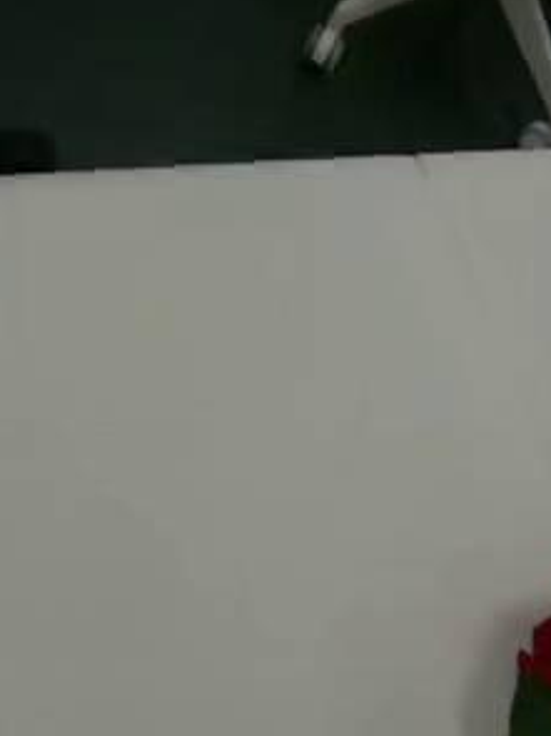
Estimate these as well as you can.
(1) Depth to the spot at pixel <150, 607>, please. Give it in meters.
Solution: 0.348 meters
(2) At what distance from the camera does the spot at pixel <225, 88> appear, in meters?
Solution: 1.536 meters
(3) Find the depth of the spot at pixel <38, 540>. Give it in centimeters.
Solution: 34.9 centimeters
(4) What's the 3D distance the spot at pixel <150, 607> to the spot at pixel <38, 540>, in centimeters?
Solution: 4.7 centimeters
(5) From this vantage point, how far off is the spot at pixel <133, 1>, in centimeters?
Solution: 157.0 centimeters
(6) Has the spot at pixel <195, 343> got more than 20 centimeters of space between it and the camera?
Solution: yep
